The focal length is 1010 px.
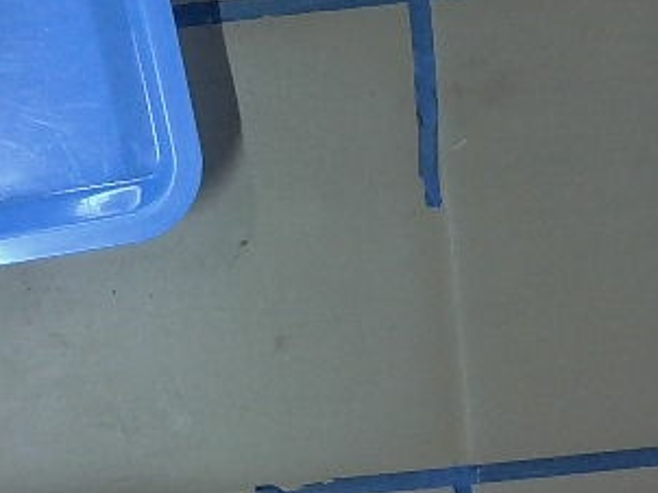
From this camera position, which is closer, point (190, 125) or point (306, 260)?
point (190, 125)

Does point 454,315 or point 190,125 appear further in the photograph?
point 454,315

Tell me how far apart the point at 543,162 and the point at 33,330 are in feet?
0.848

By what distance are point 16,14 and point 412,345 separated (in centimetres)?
24.2

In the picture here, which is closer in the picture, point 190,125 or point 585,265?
point 190,125

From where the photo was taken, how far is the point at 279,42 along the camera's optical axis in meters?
0.461

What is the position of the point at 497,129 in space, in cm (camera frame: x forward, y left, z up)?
(46.5, -7.9, 5.4)

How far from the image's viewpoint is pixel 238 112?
0.470 meters

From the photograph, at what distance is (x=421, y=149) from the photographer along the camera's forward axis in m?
0.470

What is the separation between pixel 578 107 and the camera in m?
0.460

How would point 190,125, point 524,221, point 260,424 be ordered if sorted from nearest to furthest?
point 190,125 → point 524,221 → point 260,424

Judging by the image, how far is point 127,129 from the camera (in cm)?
47.4

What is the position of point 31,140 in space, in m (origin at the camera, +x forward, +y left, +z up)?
(0.477, 0.139, 0.050)

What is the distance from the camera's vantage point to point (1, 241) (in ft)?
1.512

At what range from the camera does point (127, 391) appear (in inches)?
20.01

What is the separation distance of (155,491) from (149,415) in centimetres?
4.1

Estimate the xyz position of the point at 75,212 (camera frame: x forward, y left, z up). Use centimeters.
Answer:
(47.0, 11.6, 1.6)

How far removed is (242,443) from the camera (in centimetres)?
51.2

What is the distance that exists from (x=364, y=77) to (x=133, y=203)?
12.0 centimetres

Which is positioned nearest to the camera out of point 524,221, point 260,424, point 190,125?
point 190,125

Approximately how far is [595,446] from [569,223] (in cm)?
11.4

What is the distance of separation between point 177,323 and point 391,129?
140mm

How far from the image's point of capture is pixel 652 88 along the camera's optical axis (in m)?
0.456
